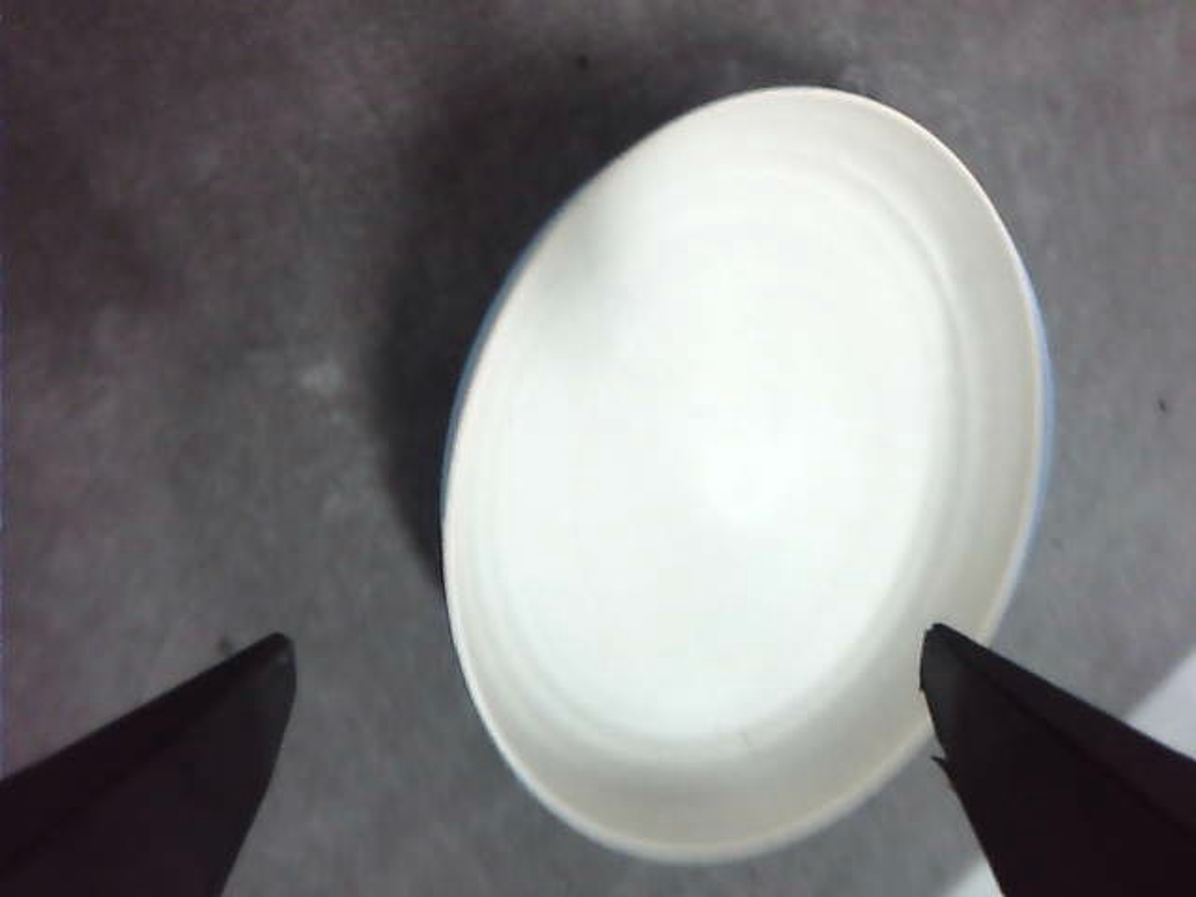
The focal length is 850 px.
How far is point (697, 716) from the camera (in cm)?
25.7
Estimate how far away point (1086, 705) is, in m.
0.096
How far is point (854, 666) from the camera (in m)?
0.277
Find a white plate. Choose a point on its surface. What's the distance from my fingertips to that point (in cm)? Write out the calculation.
Where the fingertips would meet: pixel (618, 653), depth ≈ 12.3 cm
White plate: pixel (750, 469), depth ≈ 24.8 cm
Ahead = object depth - fingertip depth = 24.8 - 12.3 = 12.5 cm
Right of the fingertips ≈ 4.0 cm
Down from the fingertips ≈ -2.4 cm
Distance = √(ahead² + right² + down²) = √(12.5² + 4.0² + (-2.4)²) = 13.3 cm
